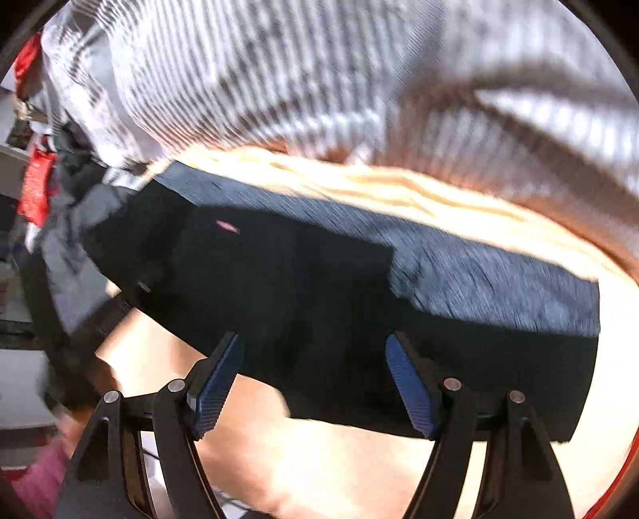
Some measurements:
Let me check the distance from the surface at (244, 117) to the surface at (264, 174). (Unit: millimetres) 78 millimetres.
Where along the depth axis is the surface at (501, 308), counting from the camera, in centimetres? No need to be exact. 17 centimetres.
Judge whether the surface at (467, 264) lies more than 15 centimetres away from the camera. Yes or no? Yes.
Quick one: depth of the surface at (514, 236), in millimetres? 197 millimetres.
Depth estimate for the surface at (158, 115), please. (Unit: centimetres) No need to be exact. 24 centimetres.
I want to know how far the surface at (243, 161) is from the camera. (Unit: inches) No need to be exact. 11 inches.
